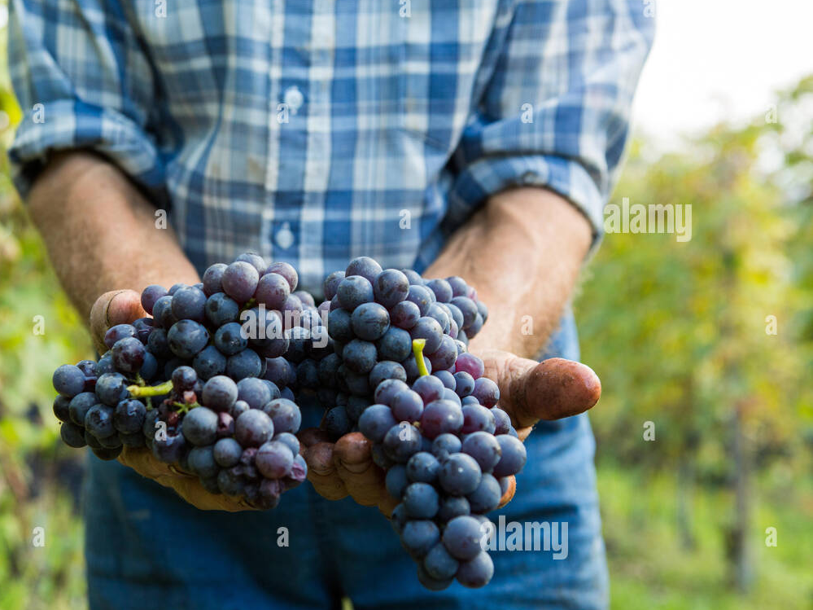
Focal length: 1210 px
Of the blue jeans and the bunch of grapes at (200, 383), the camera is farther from the blue jeans.
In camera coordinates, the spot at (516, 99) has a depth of 94.5 centimetres.
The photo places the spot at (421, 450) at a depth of 66.5 centimetres.
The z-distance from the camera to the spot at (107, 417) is 69.2 centimetres.
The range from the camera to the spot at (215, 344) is 68.4 centimetres.
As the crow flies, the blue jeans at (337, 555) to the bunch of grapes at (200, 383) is 27.4 centimetres.
